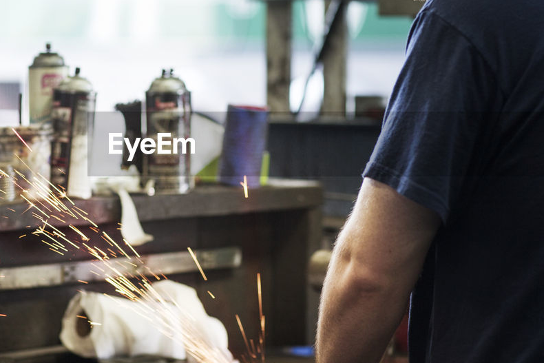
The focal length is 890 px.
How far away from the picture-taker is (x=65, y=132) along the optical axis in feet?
7.75

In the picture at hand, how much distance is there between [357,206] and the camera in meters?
1.42

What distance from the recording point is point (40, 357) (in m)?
2.36

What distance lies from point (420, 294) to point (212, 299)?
1379mm

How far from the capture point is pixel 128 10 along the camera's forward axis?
8.21 meters

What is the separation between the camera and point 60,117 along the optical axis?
2.37 metres

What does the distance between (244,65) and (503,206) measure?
6.94 m

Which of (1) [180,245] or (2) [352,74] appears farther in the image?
(2) [352,74]

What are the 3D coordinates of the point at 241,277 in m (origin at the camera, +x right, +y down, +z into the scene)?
(-0.10, 0.31, 2.89)

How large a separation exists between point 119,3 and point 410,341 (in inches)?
281

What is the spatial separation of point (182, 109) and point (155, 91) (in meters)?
0.09

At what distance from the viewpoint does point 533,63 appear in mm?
1288

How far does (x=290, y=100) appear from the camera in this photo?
4.06m

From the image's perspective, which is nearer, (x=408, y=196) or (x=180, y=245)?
(x=408, y=196)

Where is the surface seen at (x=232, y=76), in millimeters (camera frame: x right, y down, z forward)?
(-364, -964, 8178)

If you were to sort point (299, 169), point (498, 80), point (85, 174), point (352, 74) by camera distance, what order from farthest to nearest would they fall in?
1. point (352, 74)
2. point (299, 169)
3. point (85, 174)
4. point (498, 80)

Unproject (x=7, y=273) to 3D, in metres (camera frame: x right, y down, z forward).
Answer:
(-0.69, 0.24, 2.32)

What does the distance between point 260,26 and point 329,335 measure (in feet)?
23.0

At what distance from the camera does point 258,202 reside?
279 cm

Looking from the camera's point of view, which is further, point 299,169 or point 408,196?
point 299,169

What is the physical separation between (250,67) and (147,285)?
19.2ft

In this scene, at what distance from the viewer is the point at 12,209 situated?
7.41 ft

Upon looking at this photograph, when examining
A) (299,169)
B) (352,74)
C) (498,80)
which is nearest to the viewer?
(498,80)
